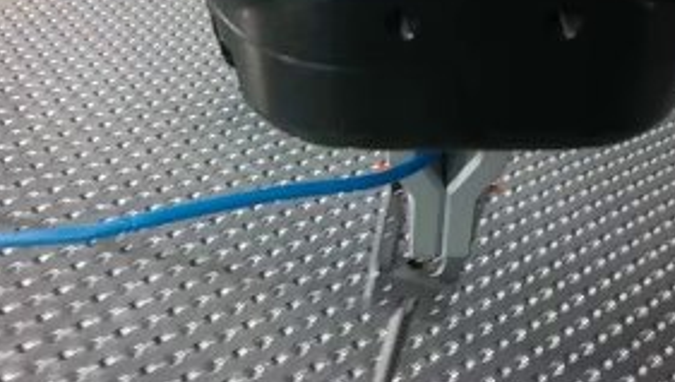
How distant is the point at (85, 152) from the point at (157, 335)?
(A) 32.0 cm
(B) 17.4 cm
B
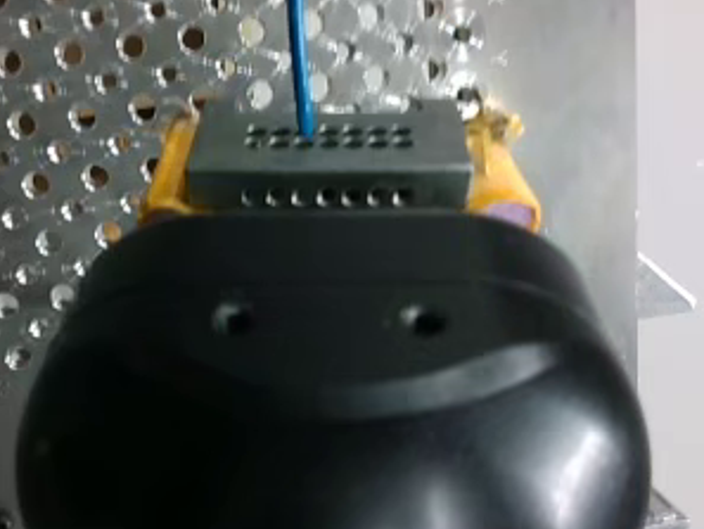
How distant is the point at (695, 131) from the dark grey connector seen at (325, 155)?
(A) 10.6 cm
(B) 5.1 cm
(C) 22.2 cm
C
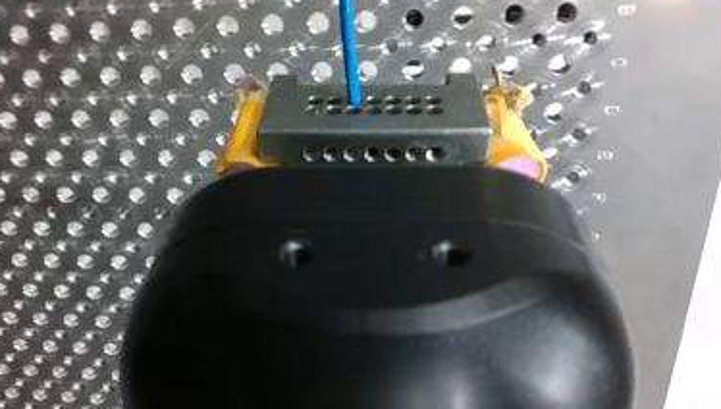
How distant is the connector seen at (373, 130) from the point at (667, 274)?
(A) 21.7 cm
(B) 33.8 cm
A
